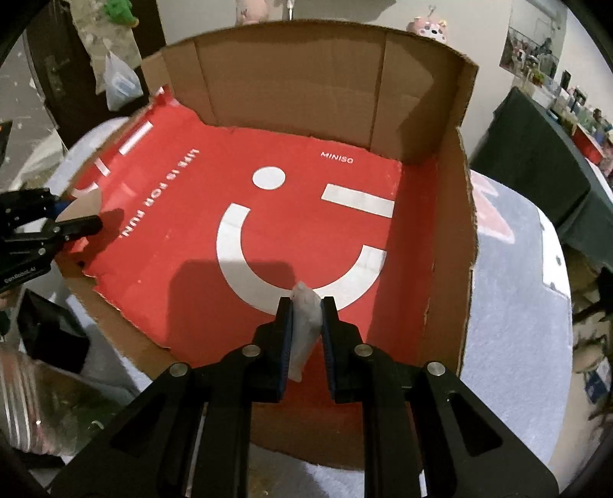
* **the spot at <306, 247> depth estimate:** 182 mm
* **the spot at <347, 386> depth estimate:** 65 mm
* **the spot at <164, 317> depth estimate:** 149 mm
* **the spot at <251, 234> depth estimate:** 188 mm
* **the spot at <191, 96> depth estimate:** 250 mm
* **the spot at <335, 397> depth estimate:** 64 mm
